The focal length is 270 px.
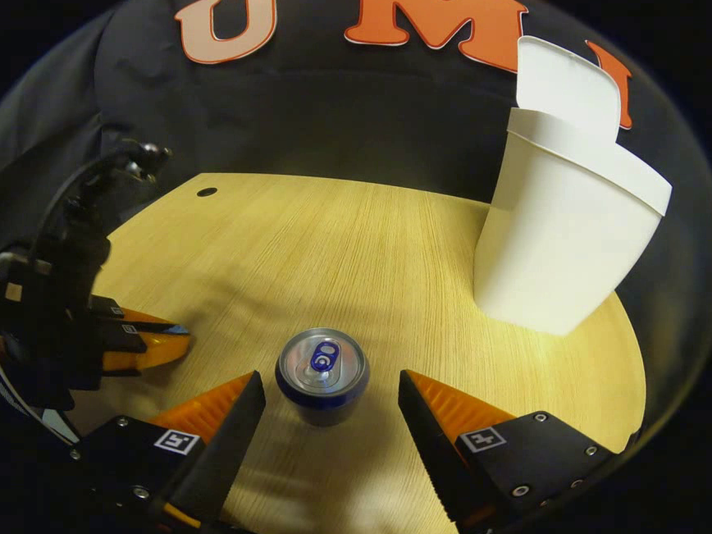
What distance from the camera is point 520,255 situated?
0.793ft

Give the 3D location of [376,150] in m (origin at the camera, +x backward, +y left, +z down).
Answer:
(-0.519, -0.051, -0.286)

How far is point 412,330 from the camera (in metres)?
0.286

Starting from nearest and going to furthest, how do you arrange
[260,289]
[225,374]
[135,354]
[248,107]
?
[135,354] → [225,374] → [260,289] → [248,107]

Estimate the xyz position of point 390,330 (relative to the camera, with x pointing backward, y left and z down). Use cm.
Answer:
(-28.3, -3.9, 8.0)

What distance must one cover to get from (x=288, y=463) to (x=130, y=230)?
0.536 m

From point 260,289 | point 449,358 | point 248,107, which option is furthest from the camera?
point 248,107

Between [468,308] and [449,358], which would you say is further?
[468,308]

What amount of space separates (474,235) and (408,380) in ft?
1.293

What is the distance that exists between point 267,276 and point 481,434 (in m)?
0.312

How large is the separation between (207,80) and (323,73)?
0.963ft

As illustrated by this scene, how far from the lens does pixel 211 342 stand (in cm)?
24.2

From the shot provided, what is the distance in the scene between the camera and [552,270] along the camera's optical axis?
0.225 meters

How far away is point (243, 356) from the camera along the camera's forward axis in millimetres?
237

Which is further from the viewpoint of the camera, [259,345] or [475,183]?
[475,183]

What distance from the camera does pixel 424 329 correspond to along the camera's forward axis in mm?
288

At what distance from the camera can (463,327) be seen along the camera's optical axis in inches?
11.52

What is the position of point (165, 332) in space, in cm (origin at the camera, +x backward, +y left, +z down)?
(-19.7, 18.2, 7.3)

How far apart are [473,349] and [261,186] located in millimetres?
532

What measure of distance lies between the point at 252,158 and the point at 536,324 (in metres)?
0.696

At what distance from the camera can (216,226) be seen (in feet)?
1.324

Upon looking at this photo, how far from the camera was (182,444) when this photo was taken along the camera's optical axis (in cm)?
5.5

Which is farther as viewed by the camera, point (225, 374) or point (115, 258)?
point (115, 258)
